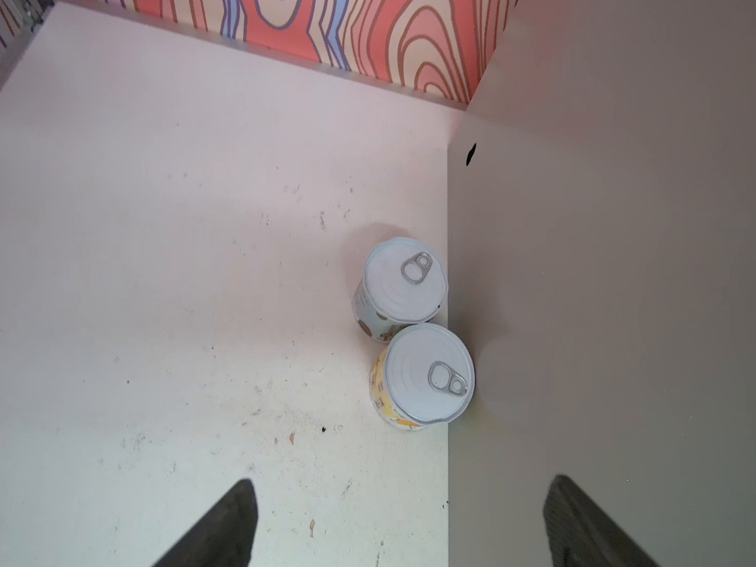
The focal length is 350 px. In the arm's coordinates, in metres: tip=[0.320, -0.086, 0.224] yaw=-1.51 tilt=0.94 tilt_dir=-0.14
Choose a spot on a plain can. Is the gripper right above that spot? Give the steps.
Plain can: at (421, 370)
Where the gripper would land: (323, 488)
Error right in the picture: about 0.063 m
Error up in the picture: about 0.077 m
Picture right, in the arm's axes = (cos(yaw), sin(yaw)) = (cos(-1.51), sin(-1.51)) = (0.061, -0.998)
Picture up, in the arm's axes = (-sin(yaw), cos(yaw)) = (0.998, 0.061)
Move = error right * picture right + error up * picture up = 0.063 * (0.061, -0.998) + 0.077 * (0.998, 0.061) = (0.081, -0.058) m
Goal = tip + move = (0.320, -0.086) + (0.081, -0.058) = (0.401, -0.144) m
Length of the move = sqrt(0.081^2 + (-0.058)^2) = 0.100 m
Lined up (within 0.02 m)? 0.100 >= 0.02, so no
